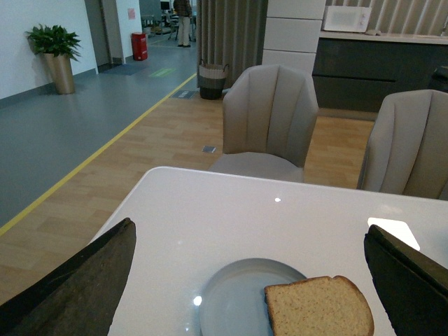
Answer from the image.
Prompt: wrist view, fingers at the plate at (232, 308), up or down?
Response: down

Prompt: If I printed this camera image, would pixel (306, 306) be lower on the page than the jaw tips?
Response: yes

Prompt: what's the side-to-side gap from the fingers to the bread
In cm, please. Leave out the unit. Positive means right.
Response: 13.7

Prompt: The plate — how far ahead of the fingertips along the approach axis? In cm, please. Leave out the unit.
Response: 20.4

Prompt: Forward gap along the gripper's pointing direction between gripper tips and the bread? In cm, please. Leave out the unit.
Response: 18.6

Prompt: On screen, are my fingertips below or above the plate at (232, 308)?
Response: above

